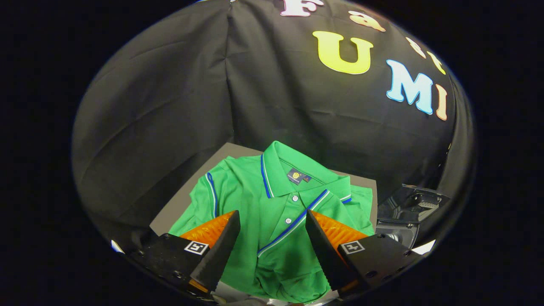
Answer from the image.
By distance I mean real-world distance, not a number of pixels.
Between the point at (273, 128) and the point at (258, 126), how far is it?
~9.0cm
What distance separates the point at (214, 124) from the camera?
Maybe 66.2cm.
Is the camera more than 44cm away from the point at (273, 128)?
yes
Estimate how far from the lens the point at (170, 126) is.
I'd say 44.0cm.
